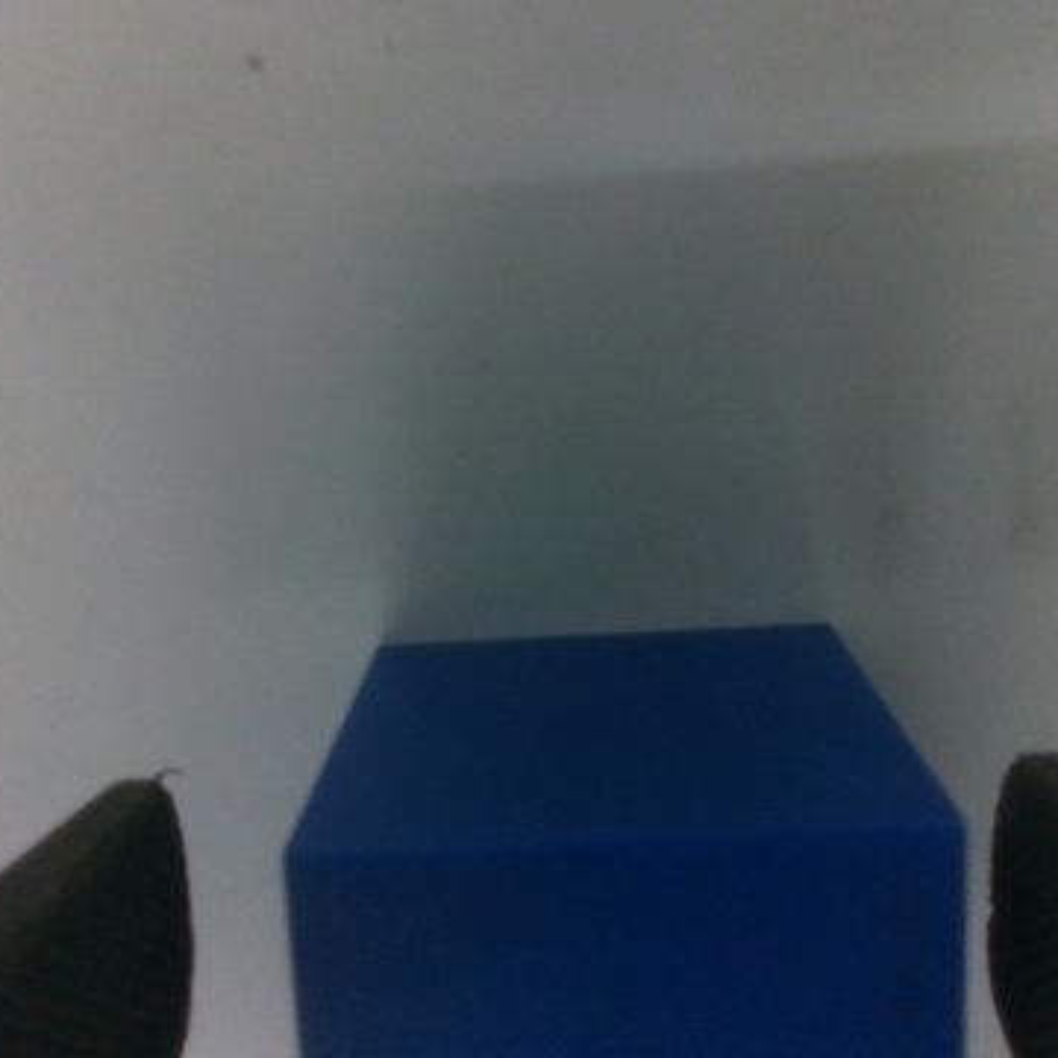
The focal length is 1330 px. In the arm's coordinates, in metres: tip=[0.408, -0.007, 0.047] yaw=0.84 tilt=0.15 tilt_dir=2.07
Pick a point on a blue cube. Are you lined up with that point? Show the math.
Blue cube: at (624, 847)
Spot straight below the gripper: (587, 876)
Offset right in the picture ≈ 0.002 m
Offset up in the picture ≈ 0.008 m
Picture right, in the arm's axes = (cos(yaw), sin(yaw)) = (cos(0.84), sin(0.84)) = (0.667, 0.745)
Picture up, in the arm's axes = (-sin(yaw), cos(yaw)) = (-0.745, 0.667)
Move = offset right × picture right + offset up × picture up = 0.002 × (0.667, 0.745) + 0.008 × (-0.745, 0.667) = (-0.005, 0.007) m
Goal = tip + move = (0.408, -0.007) + (-0.005, 0.007) = (0.403, 0.000) m
Length of the move = √((-0.005)² + 0.007²) = 0.009 m
Lined up (within 0.02 m)? 0.009 < 0.02, so yes
